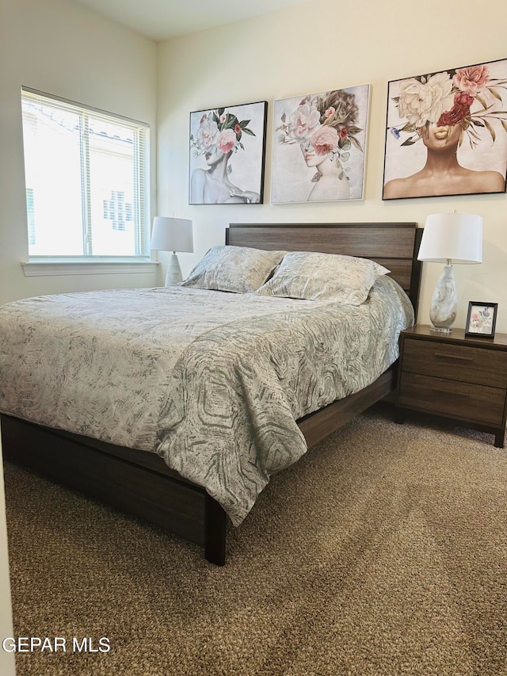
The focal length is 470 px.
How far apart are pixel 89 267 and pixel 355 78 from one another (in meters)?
2.41

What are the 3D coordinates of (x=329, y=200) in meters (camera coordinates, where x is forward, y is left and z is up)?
(3.38, -0.55, 1.00)

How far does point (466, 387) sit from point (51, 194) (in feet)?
10.2

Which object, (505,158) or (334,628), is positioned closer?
(334,628)

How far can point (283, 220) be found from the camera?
365cm

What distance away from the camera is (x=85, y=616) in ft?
4.20

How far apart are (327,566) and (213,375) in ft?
2.38

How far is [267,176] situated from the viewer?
3.69 metres

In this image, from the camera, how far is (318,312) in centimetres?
221

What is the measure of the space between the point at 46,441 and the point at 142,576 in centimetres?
78

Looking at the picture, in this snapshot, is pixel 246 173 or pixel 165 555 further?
pixel 246 173

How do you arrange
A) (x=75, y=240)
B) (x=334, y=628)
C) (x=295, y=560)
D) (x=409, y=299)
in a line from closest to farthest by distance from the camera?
1. (x=334, y=628)
2. (x=295, y=560)
3. (x=409, y=299)
4. (x=75, y=240)

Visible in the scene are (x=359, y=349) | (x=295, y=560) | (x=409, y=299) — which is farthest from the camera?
(x=409, y=299)

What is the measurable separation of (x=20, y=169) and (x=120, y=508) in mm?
2538

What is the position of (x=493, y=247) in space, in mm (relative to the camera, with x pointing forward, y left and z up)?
(2850, -1464, 550)

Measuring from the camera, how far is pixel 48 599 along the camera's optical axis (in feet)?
4.39

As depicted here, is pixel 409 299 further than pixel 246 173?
No

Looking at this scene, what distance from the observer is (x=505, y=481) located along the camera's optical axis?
215cm

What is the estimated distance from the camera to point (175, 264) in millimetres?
3850

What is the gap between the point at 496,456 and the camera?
2.43 metres

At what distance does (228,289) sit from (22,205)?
60.8 inches

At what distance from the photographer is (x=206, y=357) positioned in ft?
4.85

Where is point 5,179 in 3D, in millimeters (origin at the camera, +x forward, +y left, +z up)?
(3074, 1627, 1041)
